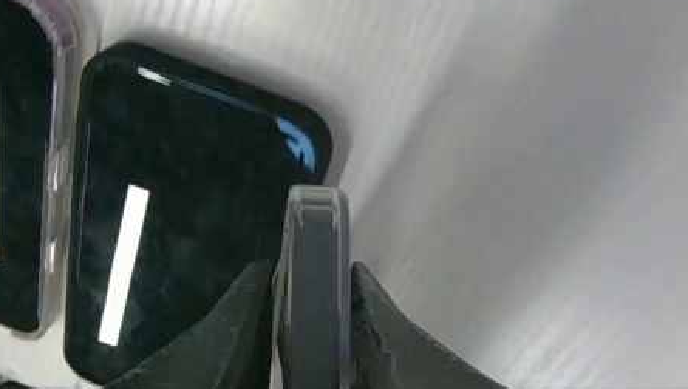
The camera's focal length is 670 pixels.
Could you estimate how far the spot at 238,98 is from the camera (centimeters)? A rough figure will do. 18 centimetres.
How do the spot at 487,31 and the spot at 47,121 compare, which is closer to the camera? The spot at 487,31.
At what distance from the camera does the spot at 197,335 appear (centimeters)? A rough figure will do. 10 centimetres.
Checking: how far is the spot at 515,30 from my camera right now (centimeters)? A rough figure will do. 16 centimetres.
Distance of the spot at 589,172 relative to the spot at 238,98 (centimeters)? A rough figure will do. 10 centimetres.
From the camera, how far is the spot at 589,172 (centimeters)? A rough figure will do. 18 centimetres.
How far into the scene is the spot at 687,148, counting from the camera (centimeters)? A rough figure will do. 17 centimetres.
